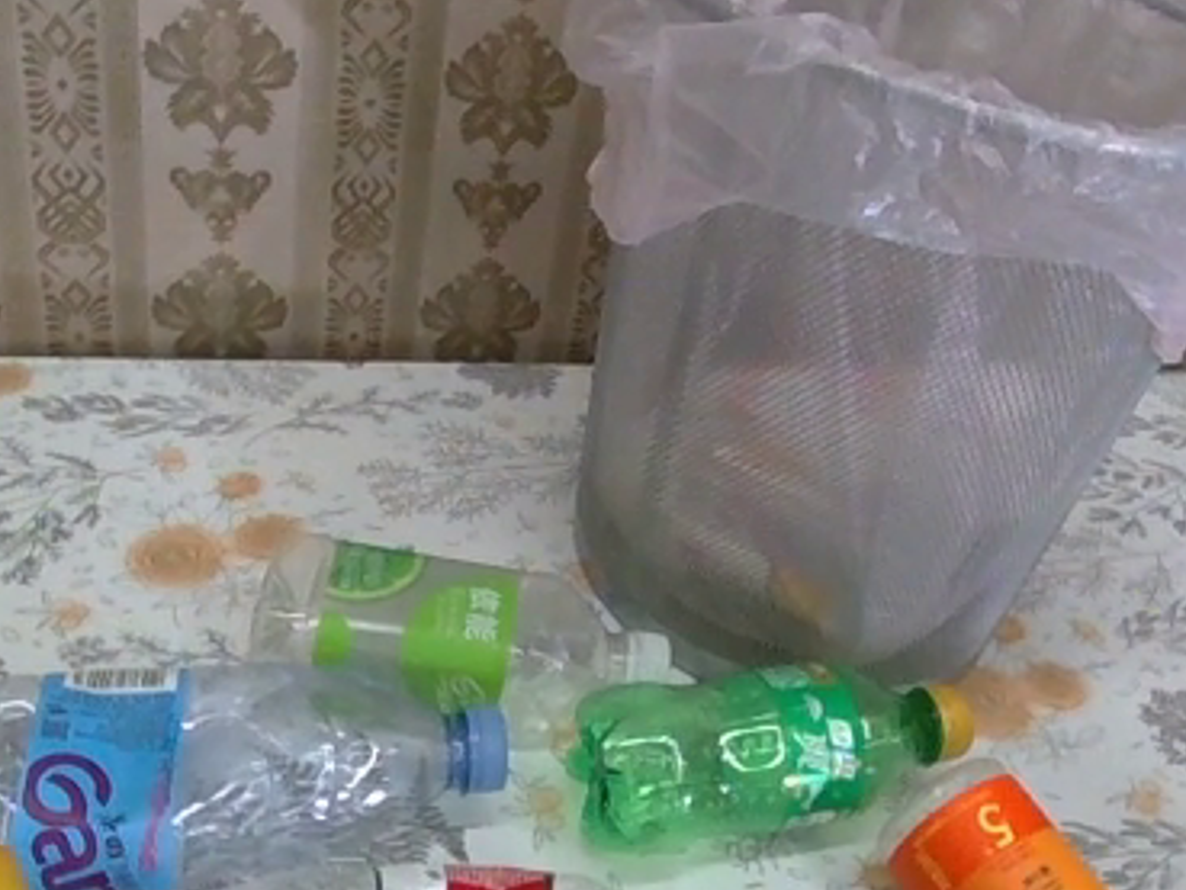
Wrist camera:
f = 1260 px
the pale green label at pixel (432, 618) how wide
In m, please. 0.068 meters
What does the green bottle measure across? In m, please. 0.058 meters
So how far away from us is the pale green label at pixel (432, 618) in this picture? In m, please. 0.470 meters
